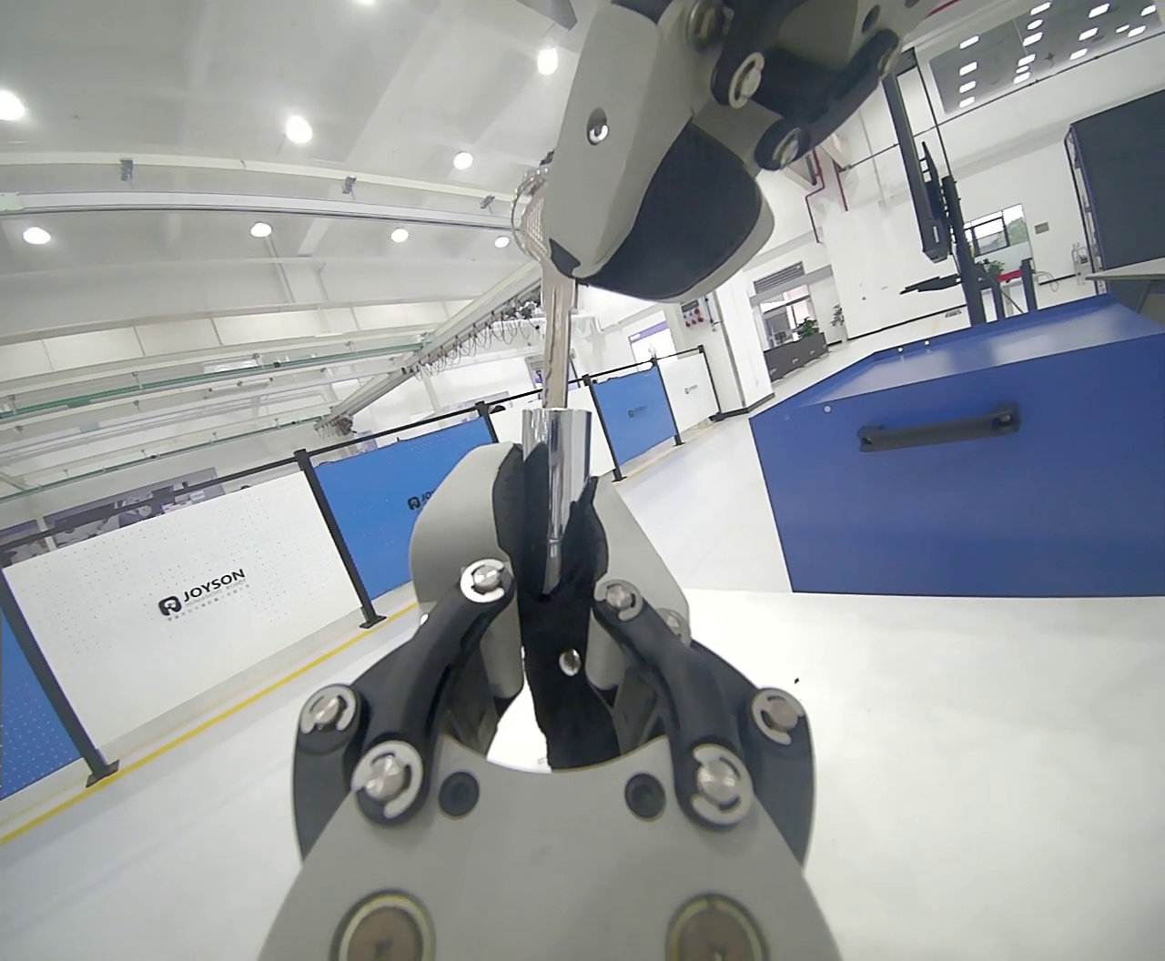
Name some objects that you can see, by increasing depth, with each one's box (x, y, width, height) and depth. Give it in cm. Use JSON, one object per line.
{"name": "white barrier panel", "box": [6, 474, 351, 271], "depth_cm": 237.5}
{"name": "blue barrier panel", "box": [317, 418, 174, 180], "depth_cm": 324.7}
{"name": "blue barrier panel", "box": [594, 366, 82, 99], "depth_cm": 524.0}
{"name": "white barrier panel", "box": [660, 353, 59, 79], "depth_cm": 606.8}

